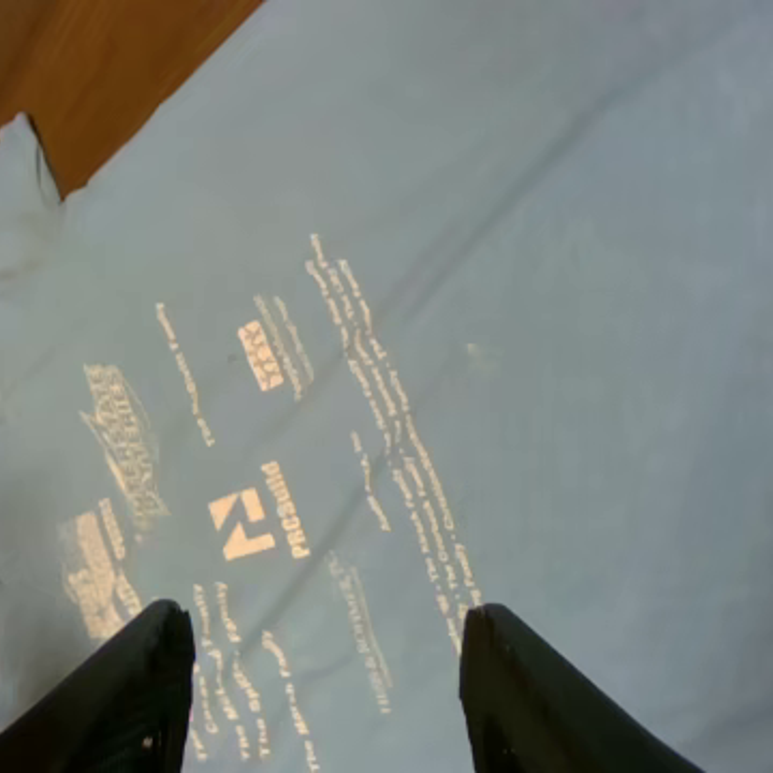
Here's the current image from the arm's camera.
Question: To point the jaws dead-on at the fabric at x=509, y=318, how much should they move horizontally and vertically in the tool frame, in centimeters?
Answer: 8.2 cm to the right, 3.3 cm down

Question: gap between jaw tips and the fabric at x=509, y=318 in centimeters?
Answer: ~24.4 cm

